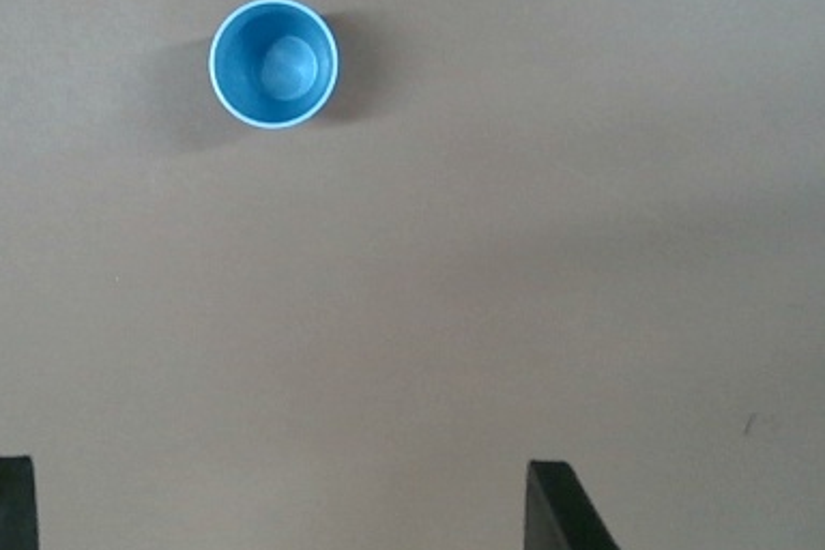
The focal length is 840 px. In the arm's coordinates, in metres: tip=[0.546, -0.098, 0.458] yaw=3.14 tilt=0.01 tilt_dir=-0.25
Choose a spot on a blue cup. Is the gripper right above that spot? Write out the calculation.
Blue cup: at (271, 63)
Going straight down, the gripper lands at: (324, 227)
Gap right in the image ≈ -0.033 m
Gap up in the image ≈ 0.120 m
Image right, in the arm's axes = (cos(yaw), sin(yaw)) = (cos(3.14), sin(3.14)) = (-1.000, 0.002)
Image up, in the arm's axes = (-sin(yaw), cos(yaw)) = (-0.002, -1.000)
Move = gap right × image right + gap up × image up = -0.033 × (-1.000, 0.002) + 0.120 × (-0.002, -1.000) = (0.033, -0.120) m
Target = tip + move = (0.546, -0.098) + (0.033, -0.120) = (0.579, -0.218) m
Distance to move = √(0.033² + (-0.120)²) = 0.124 m
Lined up (within 0.02 m)? 0.124 ≥ 0.02, so no
